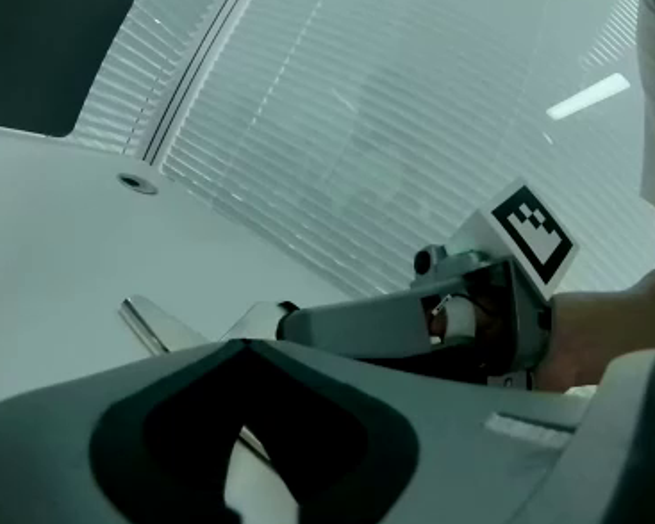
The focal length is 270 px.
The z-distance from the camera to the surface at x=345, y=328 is 144 mm.
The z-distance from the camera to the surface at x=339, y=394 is 71 mm.
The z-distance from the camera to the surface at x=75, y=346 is 139 mm.
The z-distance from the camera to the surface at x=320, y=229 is 536 mm.
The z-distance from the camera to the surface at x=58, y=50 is 175 mm.
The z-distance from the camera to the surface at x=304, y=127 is 485 mm.
